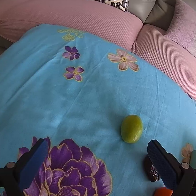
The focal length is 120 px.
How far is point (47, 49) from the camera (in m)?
0.25
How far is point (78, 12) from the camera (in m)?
0.39
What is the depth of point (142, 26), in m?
0.64
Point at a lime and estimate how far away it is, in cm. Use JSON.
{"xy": [131, 131], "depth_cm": 18.7}
